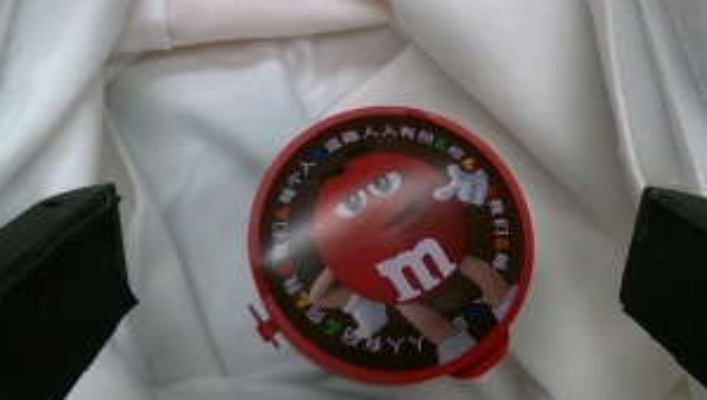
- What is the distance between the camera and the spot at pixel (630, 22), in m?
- roughly 0.155 m
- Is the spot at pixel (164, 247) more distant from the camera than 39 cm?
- no
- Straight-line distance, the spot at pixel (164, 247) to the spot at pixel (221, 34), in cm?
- roughly 8.6 cm
